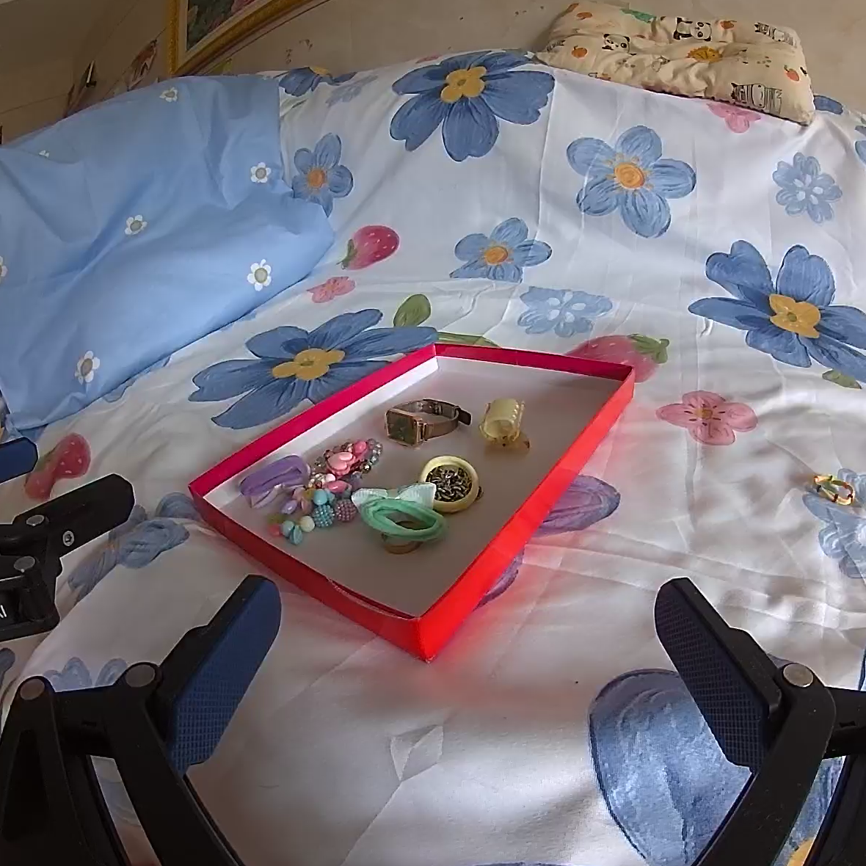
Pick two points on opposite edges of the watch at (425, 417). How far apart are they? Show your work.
Real size ≈ 6.2 cm
Endpoints: (386, 432), (458, 406)
Size in pixels = √((458 - 386)² + (432 - 406)²) = 77 px
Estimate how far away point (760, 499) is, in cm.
23.0
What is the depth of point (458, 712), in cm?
13.8
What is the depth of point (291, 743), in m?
0.123
